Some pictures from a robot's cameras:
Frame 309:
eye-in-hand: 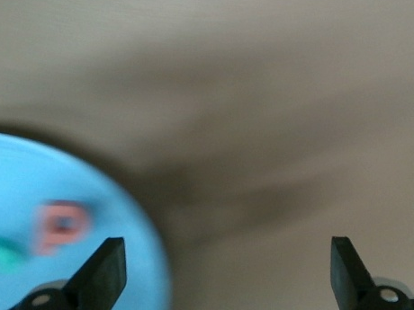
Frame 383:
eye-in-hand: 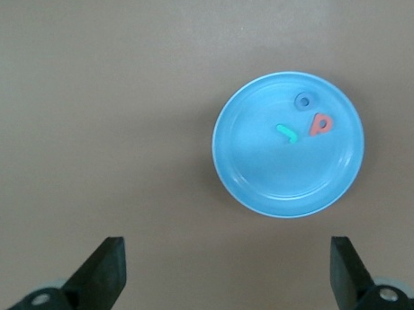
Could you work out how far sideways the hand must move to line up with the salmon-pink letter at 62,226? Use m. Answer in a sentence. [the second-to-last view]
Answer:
Laterally, the salmon-pink letter at 62,226 lies away from the gripper tips by 0.101 m left.
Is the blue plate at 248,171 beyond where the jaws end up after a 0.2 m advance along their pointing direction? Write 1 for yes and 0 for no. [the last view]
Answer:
1
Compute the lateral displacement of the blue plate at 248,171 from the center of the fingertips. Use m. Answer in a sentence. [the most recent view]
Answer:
Measured sideways from the fingers, the position of the blue plate at 248,171 is 0.007 m right.
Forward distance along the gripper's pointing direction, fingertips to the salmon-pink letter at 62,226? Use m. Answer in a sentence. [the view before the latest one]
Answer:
Measured along the approach axis, the fingertips are short of the salmon-pink letter at 62,226 by 0.039 m.
